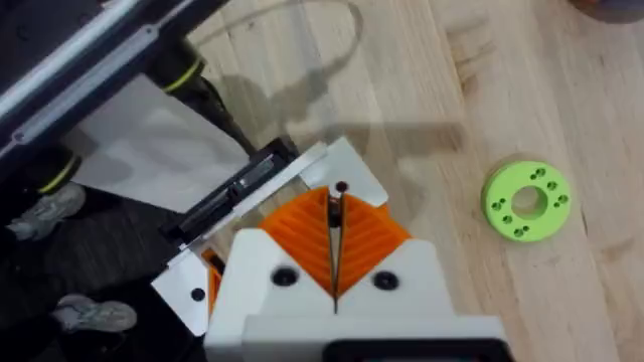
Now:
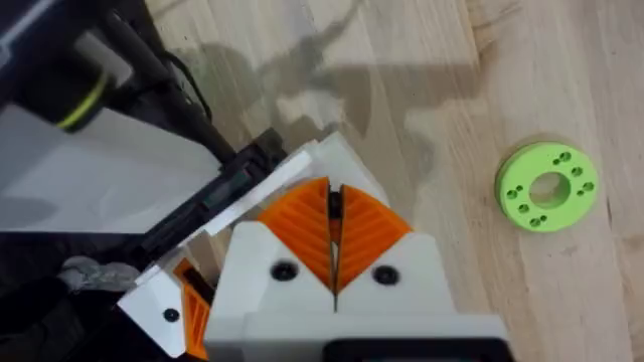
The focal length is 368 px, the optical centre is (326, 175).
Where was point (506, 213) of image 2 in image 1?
[492, 224]
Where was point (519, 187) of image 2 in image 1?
[502, 200]
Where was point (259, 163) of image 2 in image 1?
[281, 154]
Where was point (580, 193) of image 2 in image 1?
[556, 205]
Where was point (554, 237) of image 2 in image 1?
[538, 249]
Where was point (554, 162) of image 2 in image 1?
[532, 177]
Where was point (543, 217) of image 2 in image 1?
[526, 228]
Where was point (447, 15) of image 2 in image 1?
[433, 53]
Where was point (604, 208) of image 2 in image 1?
[580, 221]
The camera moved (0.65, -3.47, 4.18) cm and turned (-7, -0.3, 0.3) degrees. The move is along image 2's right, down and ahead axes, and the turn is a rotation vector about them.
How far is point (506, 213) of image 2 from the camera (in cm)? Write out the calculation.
In image 1: (492, 224)
Lens distortion: small
Corrected for the turn = (492, 224) rotated by (7, 0.3, -0.3) degrees = (493, 178)
Shift in y = 178 - 213 = -35 px
Pixels from centre = 178 - 175 = 3 px
Depth = (focal length * move down - pixels from centre * move ahead) / shift = (368 * (-3.47) - 3 * 4.18) / (-35) = (-1276.96 - 12.54) / (-35) = -1289.5 / (-35) = 36.8 cm
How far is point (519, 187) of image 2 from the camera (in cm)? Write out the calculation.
In image 1: (502, 200)
Lens distortion: small
Corrected for the turn = (502, 200) rotated by (7, 0.3, -0.3) degrees = (504, 154)
Shift in y = 154 - 187 = -33 px
Pixels from centre = 154 - 175 = -21 px
Depth = (focal length * move down - pixels from centre * move ahead) / shift = (368 * (-3.47) - (-21) * 4.18) / (-33) = (-1276.96 - (-87.78)) / (-33) = -1189.18 / (-33) = 36.0 cm
